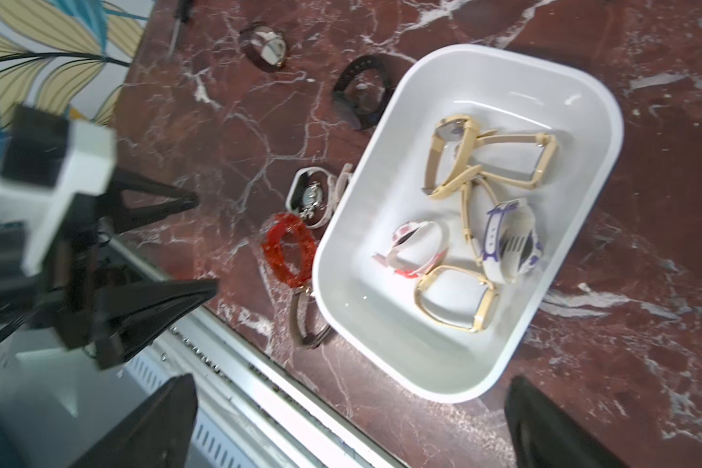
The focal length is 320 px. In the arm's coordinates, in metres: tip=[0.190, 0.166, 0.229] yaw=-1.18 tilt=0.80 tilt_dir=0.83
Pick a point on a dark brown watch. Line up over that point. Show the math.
Dark brown watch: at (266, 45)
Where the gripper would land: (441, 327)
Offset right in the picture: about -0.198 m
Offset up in the picture: about 0.321 m
Picture right, in the arm's axes = (cos(yaw), sin(yaw)) = (cos(-1.18), sin(-1.18)) = (0.381, -0.925)
Picture up, in the arm's axes = (-sin(yaw), cos(yaw)) = (0.925, 0.381)
Move = offset right * picture right + offset up * picture up = -0.198 * (0.381, -0.925) + 0.321 * (0.925, 0.381) = (0.221, 0.305) m
New position = tip + move = (0.190, 0.166) + (0.221, 0.305) = (0.411, 0.471) m
Distance to move = sqrt(0.221^2 + 0.305^2) = 0.377 m
Already lined up (within 0.02 m)? 0.377 >= 0.02, so no
